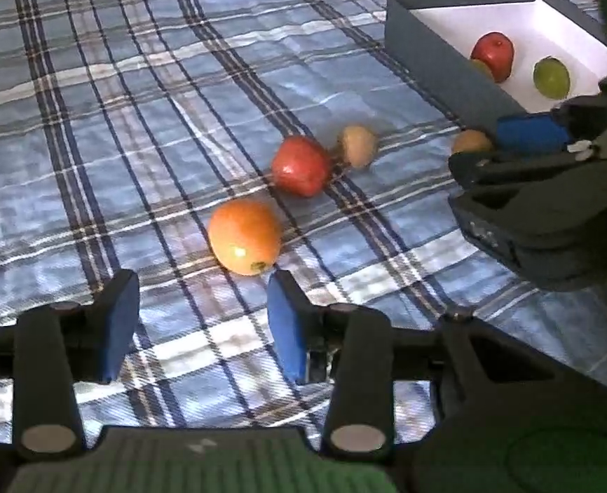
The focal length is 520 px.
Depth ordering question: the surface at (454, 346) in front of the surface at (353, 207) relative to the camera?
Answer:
yes
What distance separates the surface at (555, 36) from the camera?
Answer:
39.6 cm
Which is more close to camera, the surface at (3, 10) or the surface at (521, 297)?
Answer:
the surface at (521, 297)
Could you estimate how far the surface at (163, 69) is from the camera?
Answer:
33.2 cm
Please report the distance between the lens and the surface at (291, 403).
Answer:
19.7 cm
